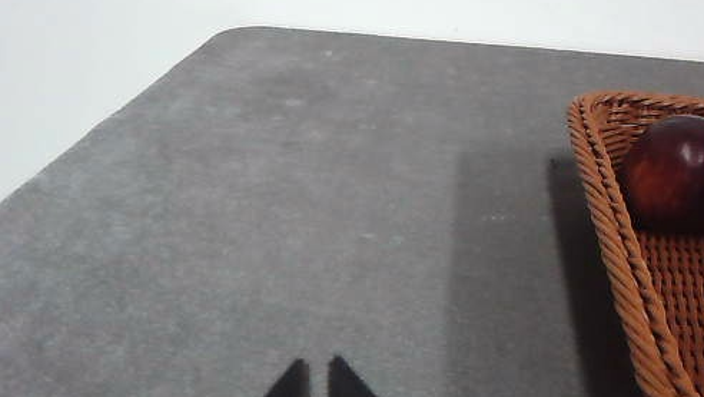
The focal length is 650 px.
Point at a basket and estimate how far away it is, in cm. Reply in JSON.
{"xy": [688, 291], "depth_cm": 32.3}
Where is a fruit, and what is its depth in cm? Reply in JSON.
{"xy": [686, 166], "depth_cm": 33.5}
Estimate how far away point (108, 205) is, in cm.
39.9
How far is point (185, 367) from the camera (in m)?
0.284
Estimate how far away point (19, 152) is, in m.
0.858
